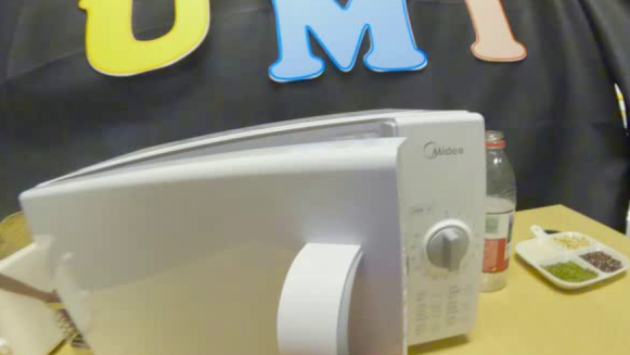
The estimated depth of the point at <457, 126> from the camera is 26 centimeters.
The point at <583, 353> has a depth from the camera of 24 centimeters.
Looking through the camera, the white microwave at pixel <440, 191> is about 27 centimeters away.
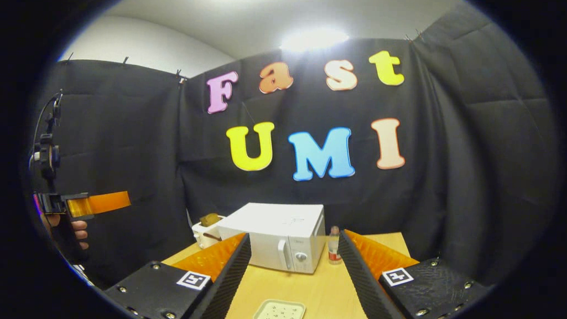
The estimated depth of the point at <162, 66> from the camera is 180 centimeters.
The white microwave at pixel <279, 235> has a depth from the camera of 55 centimeters.
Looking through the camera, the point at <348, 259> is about 11 centimeters away.
